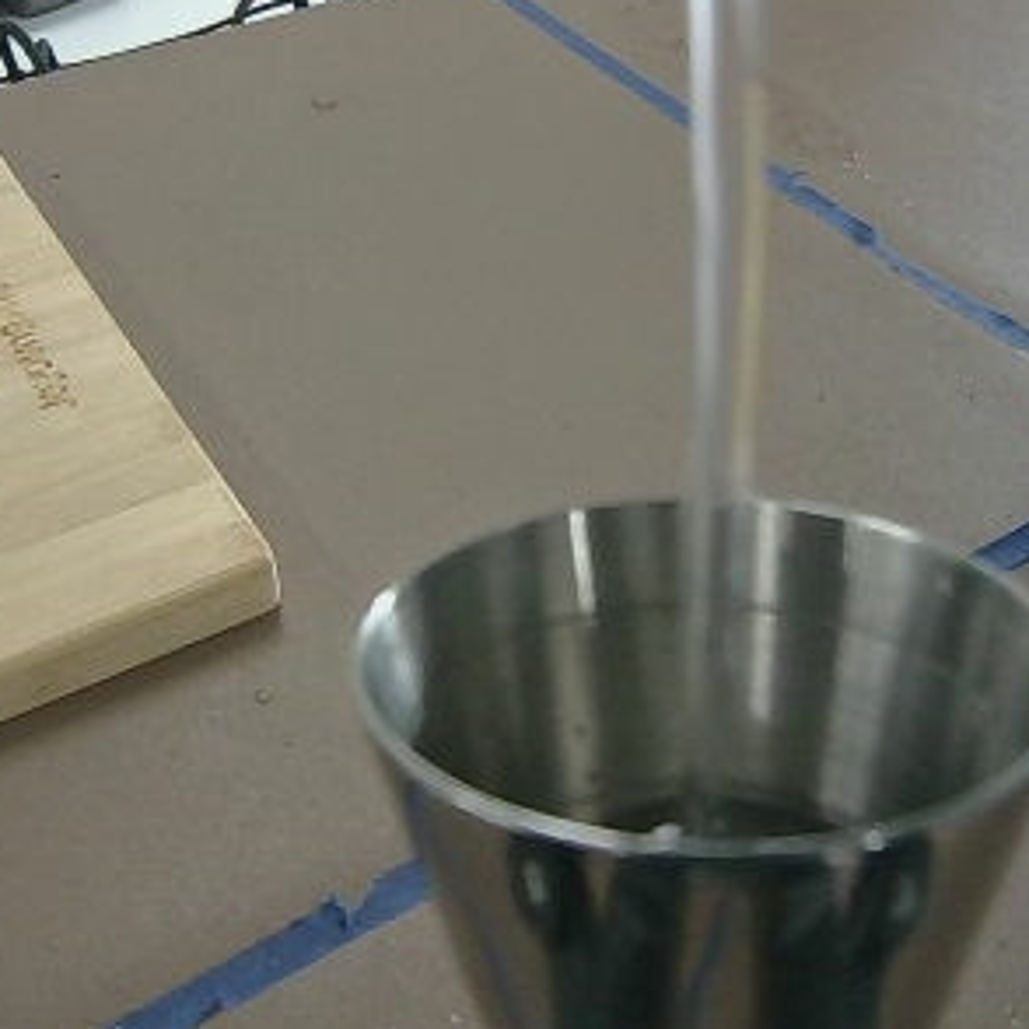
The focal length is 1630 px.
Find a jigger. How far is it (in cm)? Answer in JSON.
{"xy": [729, 957], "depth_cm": 14.4}
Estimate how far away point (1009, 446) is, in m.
0.457
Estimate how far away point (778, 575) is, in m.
0.191
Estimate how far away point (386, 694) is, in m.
0.169
